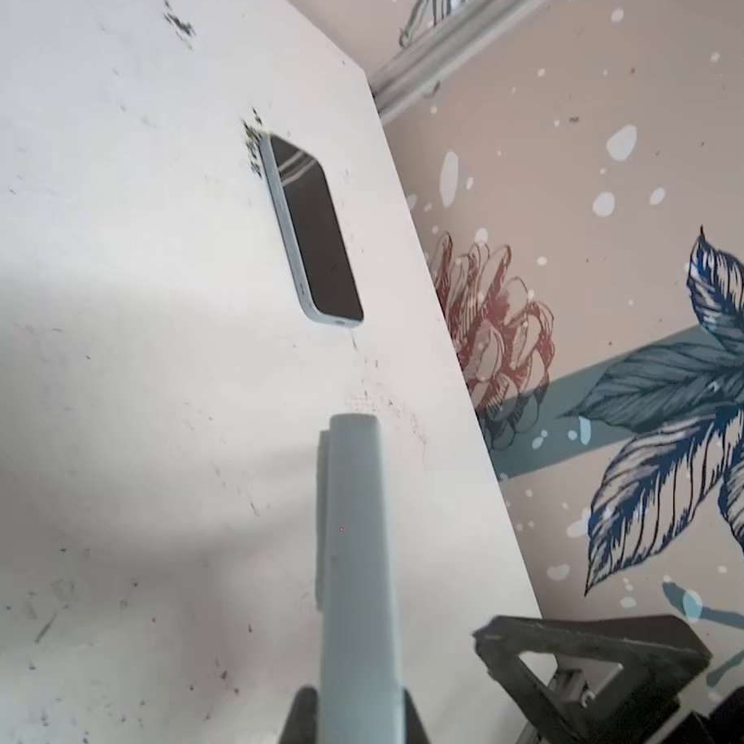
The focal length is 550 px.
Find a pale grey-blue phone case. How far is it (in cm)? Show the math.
Position in the image: (358, 567)
Edge pixels: (320, 656), (401, 657)
Apparent size = sqrt((401 - 320)^2 + (657 - 656)^2) = 81 px
Actual size: about 1.1 cm
Depth = focal length * actual size / apparent size = 550 * 1.1 / 81 = 7.5 cm
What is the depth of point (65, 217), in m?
0.268
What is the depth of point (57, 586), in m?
0.210
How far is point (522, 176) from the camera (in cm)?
65.9
